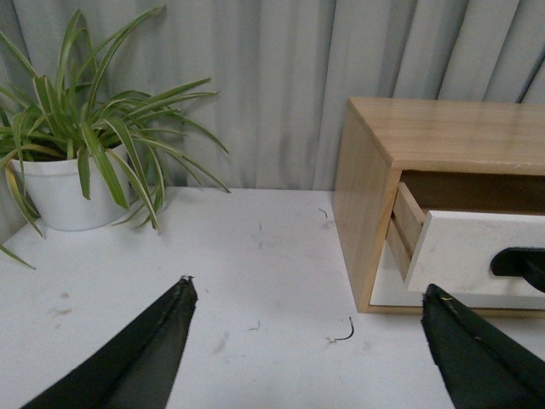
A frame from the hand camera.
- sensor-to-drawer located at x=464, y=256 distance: 275 millimetres
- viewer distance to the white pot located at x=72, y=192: 512 millimetres
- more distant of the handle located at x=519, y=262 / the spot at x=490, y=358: the handle located at x=519, y=262
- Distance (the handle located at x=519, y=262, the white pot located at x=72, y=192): 561 millimetres
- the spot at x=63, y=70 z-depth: 531 millimetres
